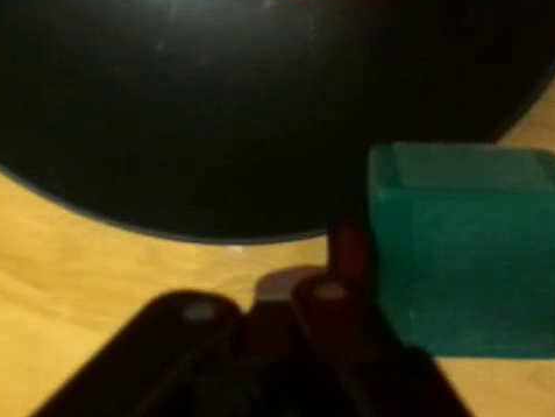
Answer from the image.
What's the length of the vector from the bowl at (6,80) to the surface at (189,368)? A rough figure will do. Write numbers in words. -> one hundred forty-three millimetres
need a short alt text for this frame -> Wrist-camera view of dark gripper fingers near a green block and a large round black object on a light wood surface.
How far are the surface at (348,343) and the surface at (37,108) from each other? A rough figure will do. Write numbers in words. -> one hundred forty-six millimetres
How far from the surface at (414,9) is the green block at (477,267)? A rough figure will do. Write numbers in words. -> one hundred nine millimetres
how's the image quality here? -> Blurry and dim, with warm lighting
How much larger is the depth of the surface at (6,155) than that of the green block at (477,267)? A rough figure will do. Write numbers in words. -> seventy-one millimetres
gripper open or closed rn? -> The fingers look closed or nearly closed, with their tips close together.
